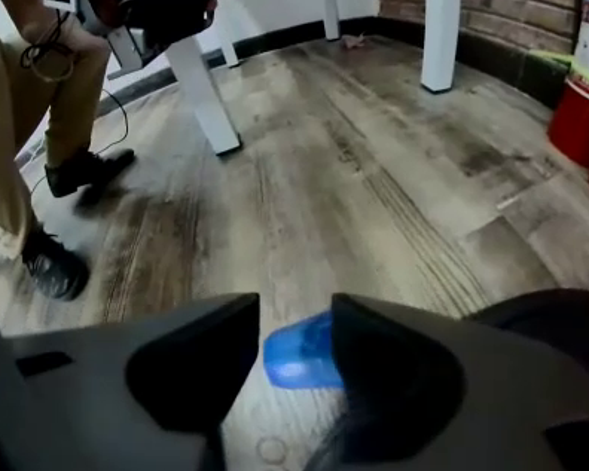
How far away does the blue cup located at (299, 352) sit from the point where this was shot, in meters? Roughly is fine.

0.16 meters.

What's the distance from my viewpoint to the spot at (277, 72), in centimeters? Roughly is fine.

65 centimeters.

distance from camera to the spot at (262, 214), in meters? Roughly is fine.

0.31 meters.

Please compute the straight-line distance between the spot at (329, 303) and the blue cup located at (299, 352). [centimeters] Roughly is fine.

8 centimeters.

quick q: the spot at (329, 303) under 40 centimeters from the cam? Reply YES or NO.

YES.

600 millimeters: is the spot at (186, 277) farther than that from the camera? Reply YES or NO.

NO.

